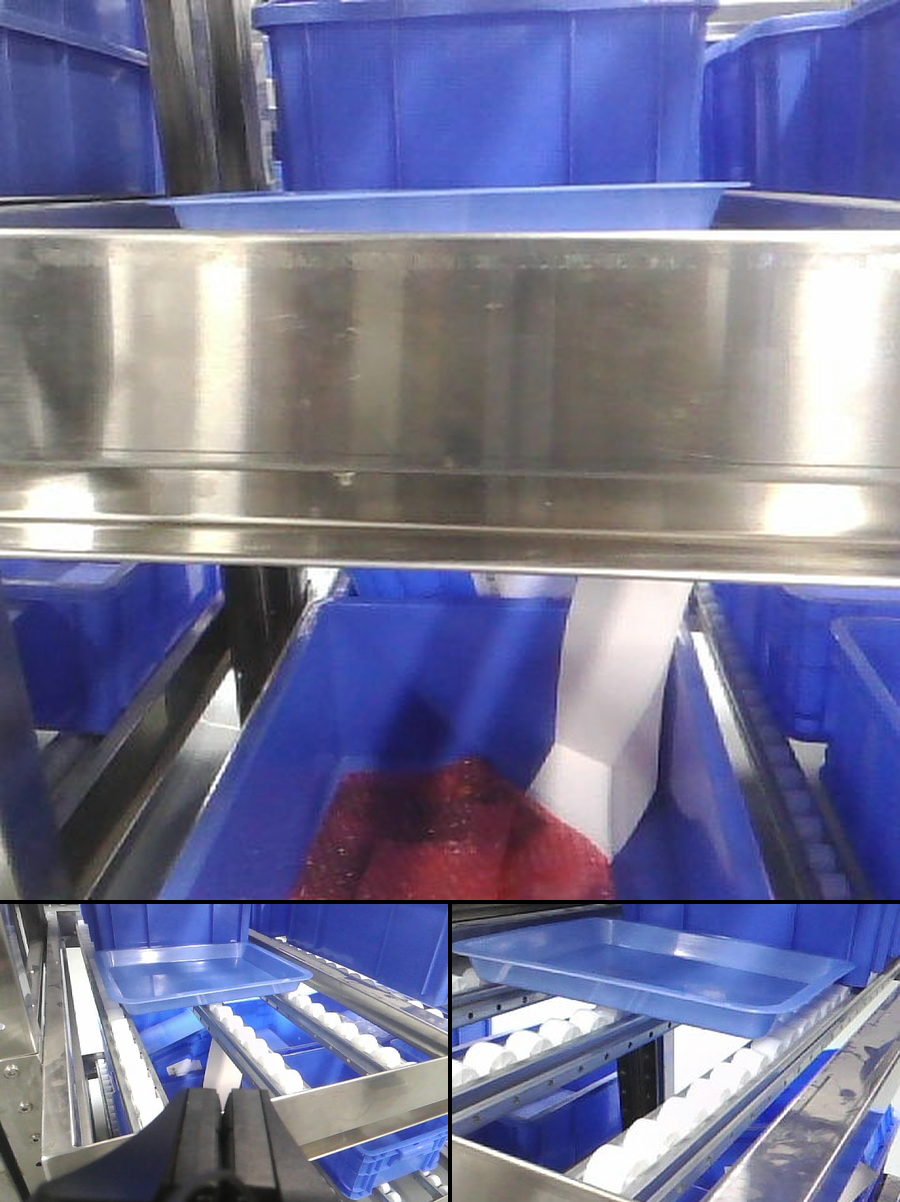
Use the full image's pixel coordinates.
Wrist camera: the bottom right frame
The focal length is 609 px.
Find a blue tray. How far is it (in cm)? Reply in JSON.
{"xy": [648, 969], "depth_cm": 65.6}
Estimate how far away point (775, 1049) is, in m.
0.499
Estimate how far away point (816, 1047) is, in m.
0.561
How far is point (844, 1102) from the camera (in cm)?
34.8
